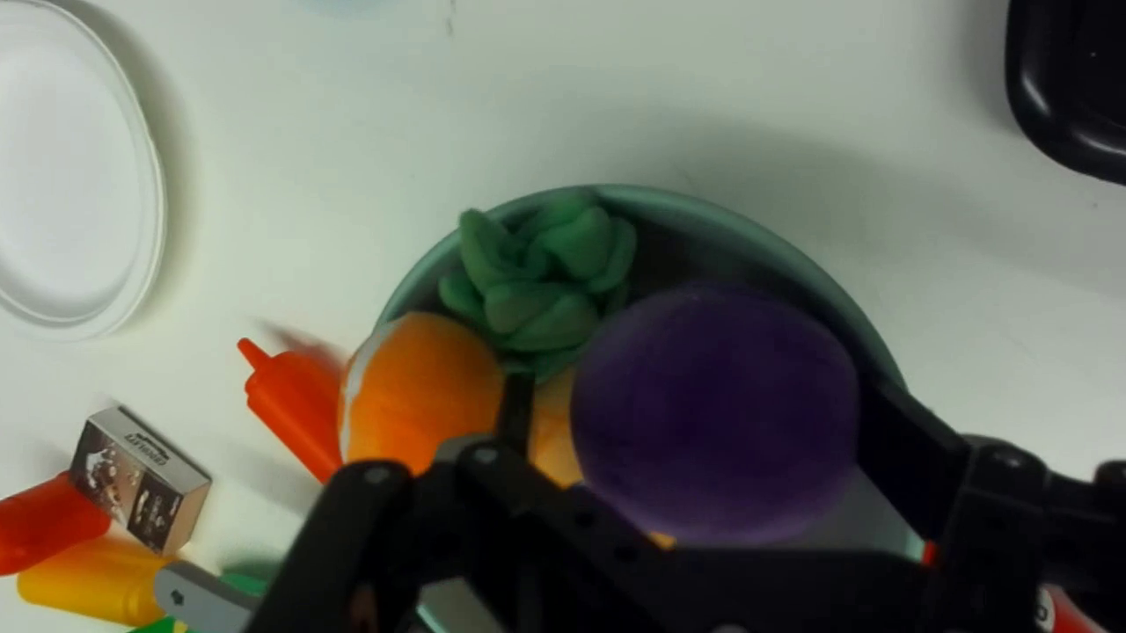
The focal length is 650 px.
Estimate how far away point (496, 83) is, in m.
0.265
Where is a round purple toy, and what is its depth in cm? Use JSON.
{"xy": [717, 398], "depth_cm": 15.0}
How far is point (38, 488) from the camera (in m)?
0.373
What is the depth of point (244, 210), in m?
0.318
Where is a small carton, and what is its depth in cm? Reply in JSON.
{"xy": [138, 480], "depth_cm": 35.2}
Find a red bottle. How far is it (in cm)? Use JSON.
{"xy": [53, 520], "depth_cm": 36.4}
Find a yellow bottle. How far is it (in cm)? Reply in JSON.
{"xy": [91, 581], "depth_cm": 36.2}
